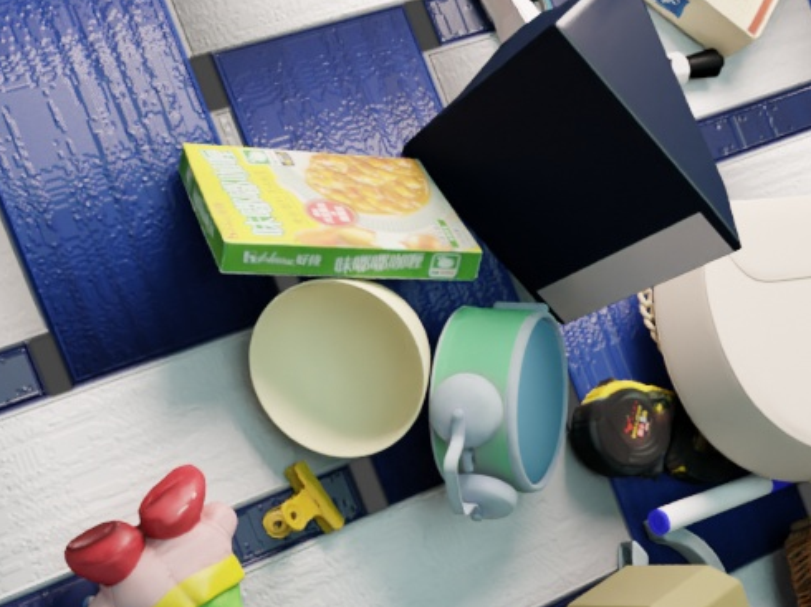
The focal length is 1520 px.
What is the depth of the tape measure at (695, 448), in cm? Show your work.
Opposite edges: (674, 405), (741, 477)
Real size across the line of sight ≈ 7.2 cm
Apparent size = √((741 − 674)² + (477 − 405)²) = 98 px
Distance = focal length × real size ÷ apparent size = 1520 × 7.2 ÷ 98 = 111.7 cm
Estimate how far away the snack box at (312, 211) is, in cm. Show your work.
Opposite edges: (191, 209), (464, 222)
Real size across the line of sight ≈ 17.6 cm
Apparent size = √((464 − 191)² + (222 − 209)²) = 273 px
Distance = focal length × real size ÷ apparent size = 1520 × 17.6 ÷ 273 = 98.0 cm
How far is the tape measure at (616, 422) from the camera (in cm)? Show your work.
Opposite edges: (569, 424), (674, 424)
Real size across the line of sight ≈ 7.6 cm
Apparent size = 674 − 569 = 105 px
Distance = focal length × real size ÷ apparent size = 1520 × 7.6 ÷ 105 = 110.0 cm
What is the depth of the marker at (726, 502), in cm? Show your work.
Opposite edges: (648, 532), (781, 481)
Real size across the line of sight ≈ 10.4 cm
Apparent size = √((781 − 648)² + (532 − 481)²) = 142 px
Distance = focal length × real size ÷ apparent size = 1520 × 10.4 ÷ 142 = 111.3 cm
